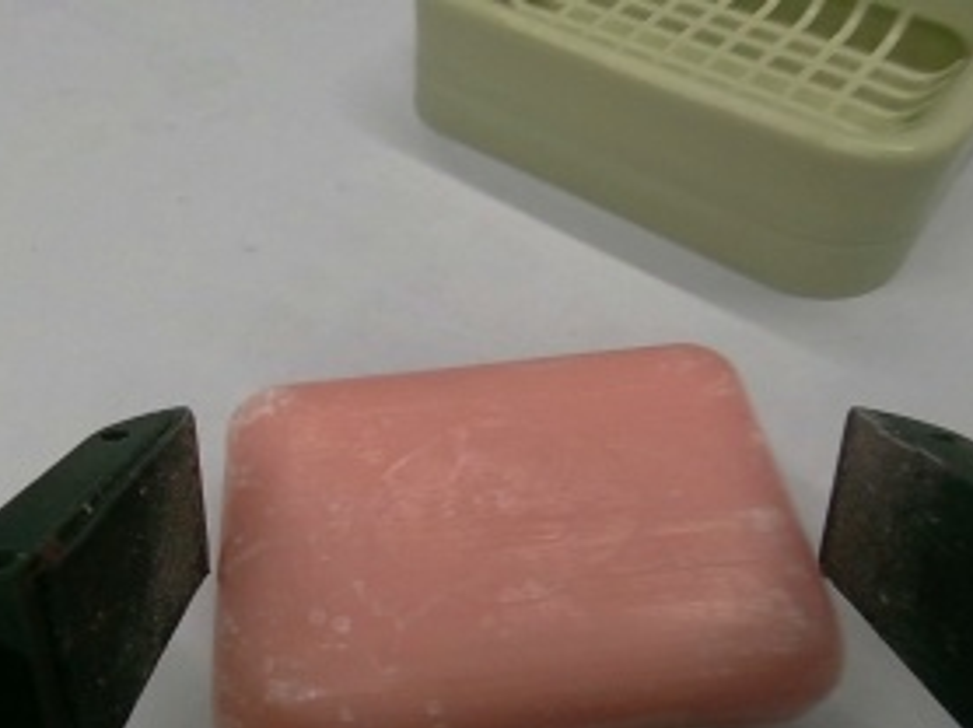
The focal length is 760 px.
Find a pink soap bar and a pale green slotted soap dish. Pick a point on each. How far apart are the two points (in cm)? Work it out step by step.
Pink soap bar: pixel (519, 579), depth ≈ 8.3 cm
Pale green slotted soap dish: pixel (768, 124), depth ≈ 13.4 cm
Gap in the image plane ≈ 8.5 cm
Depth gap = 13.4 - 8.3 = 5.1 cm
Straight-line distance = sqrt(gap in the image plane^2 + depth gap^2) = sqrt(8.5^2 + 5.1^2) = 9.9 cm
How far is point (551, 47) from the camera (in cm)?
15.1
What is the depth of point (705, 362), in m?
0.10
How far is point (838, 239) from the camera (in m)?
0.14
